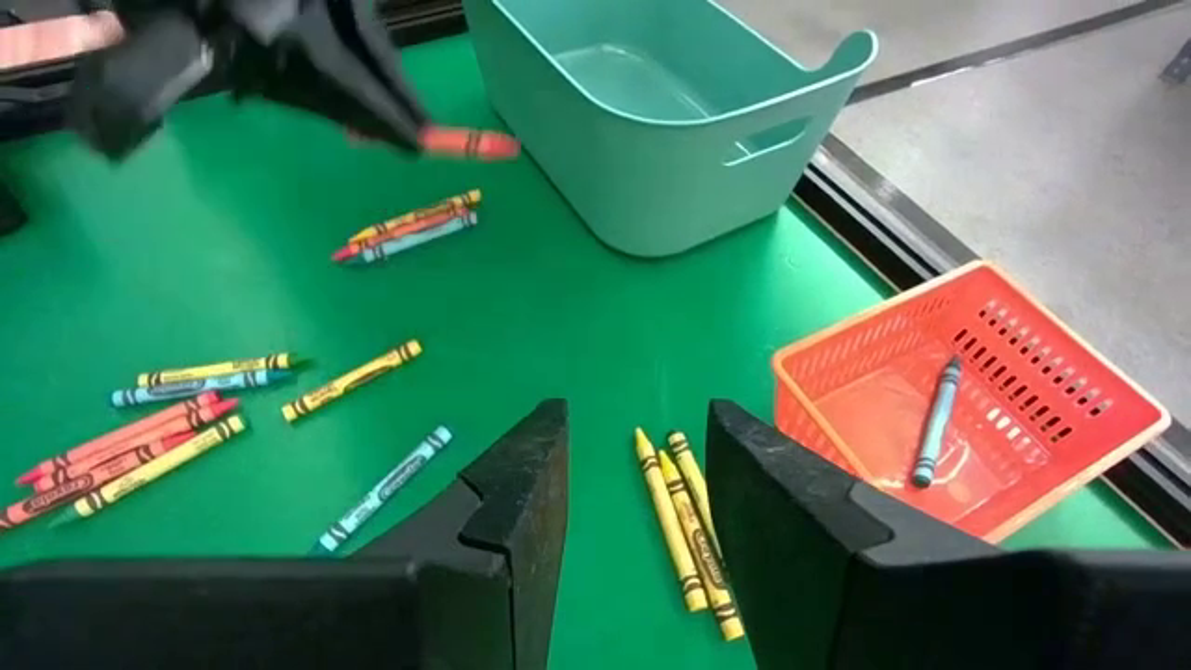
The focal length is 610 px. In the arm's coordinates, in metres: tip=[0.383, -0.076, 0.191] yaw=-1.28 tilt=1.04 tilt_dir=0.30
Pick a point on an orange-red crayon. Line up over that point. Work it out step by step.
Orange-red crayon: at (151, 449)
Spot straight below the gripper: (614, 656)
Gap right in the picture ≈ -0.231 m
Gap up in the picture ≈ 0.088 m
Picture right, in the arm's axes = (cos(yaw), sin(yaw)) = (cos(-1.28), sin(-1.28)) = (0.287, -0.958)
Picture up, in the arm's axes = (-sin(yaw), cos(yaw)) = (0.958, 0.287)
Move = gap right × picture right + gap up × picture up = -0.231 × (0.287, -0.958) + 0.088 × (0.958, 0.287) = (0.018, 0.247) m
Target = tip + move = (0.383, -0.076) + (0.018, 0.247) = (0.401, 0.171) m
Length of the move = √(0.018² + 0.247²) = 0.248 m
Lined up already (within 0.02 m)? 0.248 ≥ 0.02, so no
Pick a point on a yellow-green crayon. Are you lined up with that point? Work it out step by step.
Yellow-green crayon: at (689, 518)
Spot straight below the gripper: (614, 656)
Gap right in the picture ≈ 0.038 m
Gap up in the picture ≈ 0.060 m
Picture right, in the arm's axes = (cos(yaw), sin(yaw)) = (cos(-1.28), sin(-1.28)) = (0.287, -0.958)
Picture up, in the arm's axes = (-sin(yaw), cos(yaw)) = (0.958, 0.287)
Move = gap right × picture right + gap up × picture up = 0.038 × (0.287, -0.958) + 0.060 × (0.958, 0.287) = (0.068, -0.019) m
Target = tip + move = (0.383, -0.076) + (0.068, -0.019) = (0.451, -0.095) m
Length of the move = √(0.068² + (-0.019)²) = 0.071 m
Lined up (within 0.02 m)? 0.071 ≥ 0.02, so no
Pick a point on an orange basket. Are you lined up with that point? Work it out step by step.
Orange basket: at (1052, 417)
Spot straight below the gripper: (614, 656)
Gap right in the picture ≈ 0.233 m
Gap up in the picture ≈ 0.111 m
Picture right, in the arm's axes = (cos(yaw), sin(yaw)) = (cos(-1.28), sin(-1.28)) = (0.287, -0.958)
Picture up, in the arm's axes = (-sin(yaw), cos(yaw)) = (0.958, 0.287)
Move = gap right × picture right + gap up × picture up = 0.233 × (0.287, -0.958) + 0.111 × (0.958, 0.287) = (0.173, -0.191) m
Target = tip + move = (0.383, -0.076) + (0.173, -0.191) = (0.556, -0.267) m
Length of the move = √(0.173² + (-0.191)²) = 0.258 m
Lined up (within 0.02 m)? 0.258 ≥ 0.02, so no
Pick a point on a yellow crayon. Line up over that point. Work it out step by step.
Yellow crayon: at (378, 365)
Spot straight below the gripper: (614, 656)
Gap right in the picture ≈ -0.129 m
Gap up in the picture ≈ 0.142 m
Picture right, in the arm's axes = (cos(yaw), sin(yaw)) = (cos(-1.28), sin(-1.28)) = (0.287, -0.958)
Picture up, in the arm's axes = (-sin(yaw), cos(yaw)) = (0.958, 0.287)
Move = gap right × picture right + gap up × picture up = -0.129 × (0.287, -0.958) + 0.142 × (0.958, 0.287) = (0.099, 0.164) m
Target = tip + move = (0.383, -0.076) + (0.099, 0.164) = (0.482, 0.088) m
Length of the move = √(0.099² + 0.164²) = 0.192 m
Lined up already (within 0.02 m)? 0.192 ≥ 0.02, so no
